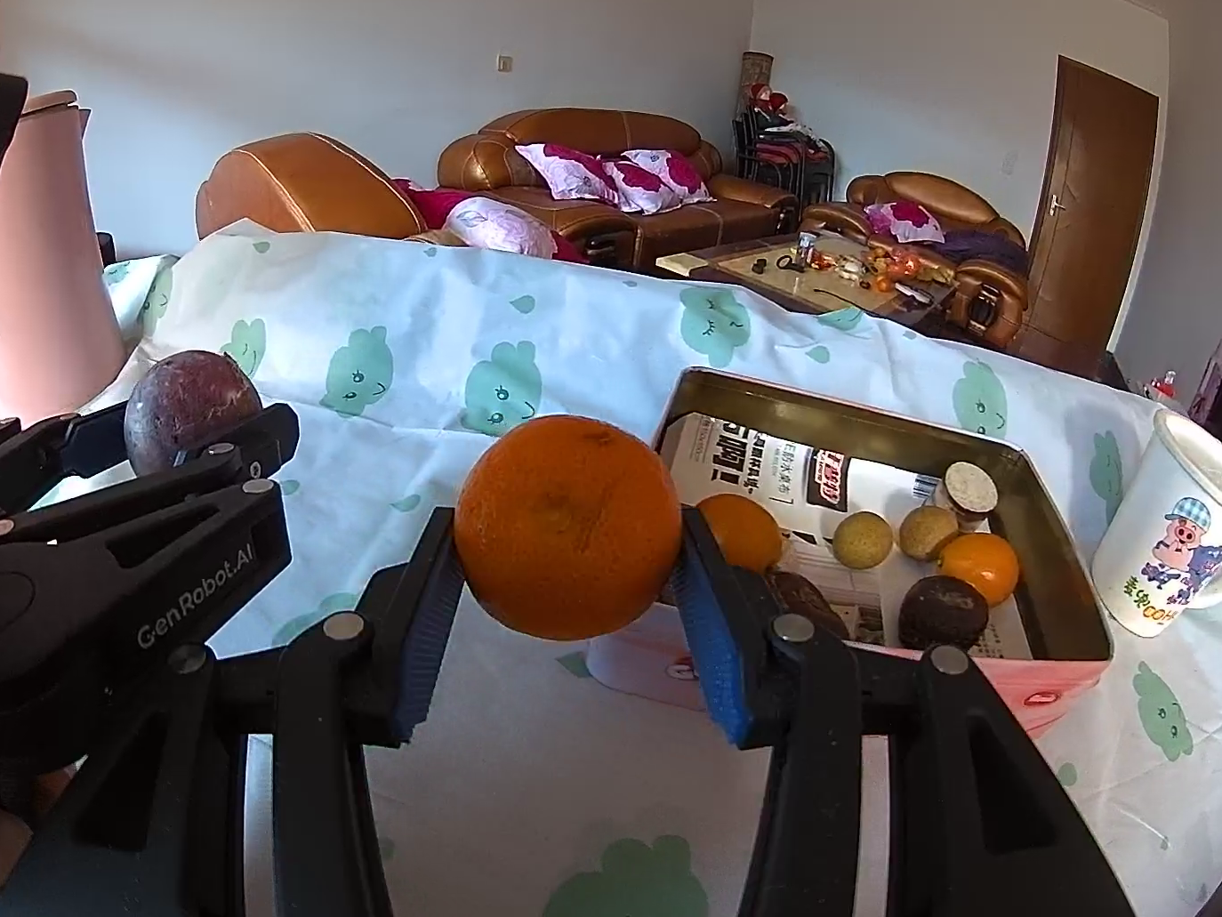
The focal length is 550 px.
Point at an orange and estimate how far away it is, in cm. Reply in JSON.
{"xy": [568, 512], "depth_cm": 9.6}
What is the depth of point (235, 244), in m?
0.351
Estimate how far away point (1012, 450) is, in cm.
21.7
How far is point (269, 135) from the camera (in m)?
1.930
